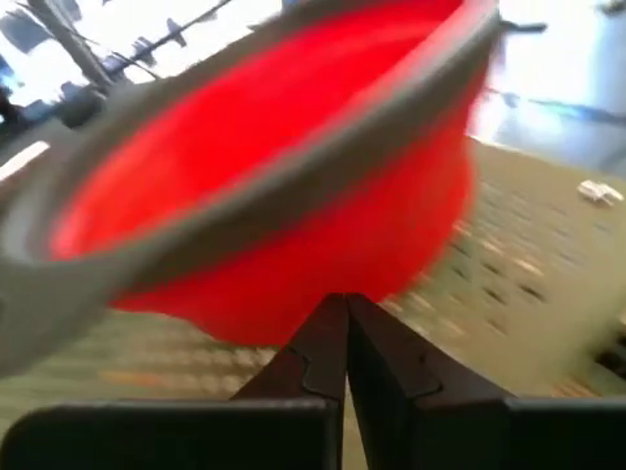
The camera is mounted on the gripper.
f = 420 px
Seen from the camera, of the spot at (60, 283) and the spot at (72, 372) the further one is the spot at (72, 372).
Between the spot at (298, 162) and the spot at (60, 283), the distance is 6.0 cm.
Comparing the spot at (298, 162) with the spot at (307, 107), the nearer to the camera is the spot at (298, 162).
Checking the spot at (509, 273) against the spot at (384, 321), the farther from the camera turns out to be the spot at (509, 273).
The spot at (549, 62) sits 218.8 cm from the camera.
The estimated distance from the spot at (307, 107) to the spot at (549, 62) is 245.7 cm.
